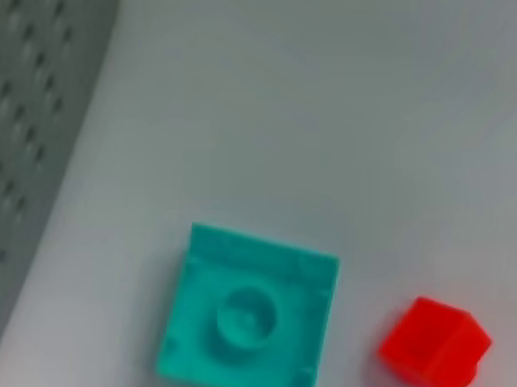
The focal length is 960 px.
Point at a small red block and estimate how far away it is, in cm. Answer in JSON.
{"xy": [436, 344], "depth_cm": 19.4}
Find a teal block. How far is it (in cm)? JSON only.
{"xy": [251, 306], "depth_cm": 20.2}
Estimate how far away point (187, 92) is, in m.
0.224
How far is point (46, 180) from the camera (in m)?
0.190
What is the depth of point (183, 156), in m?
0.218
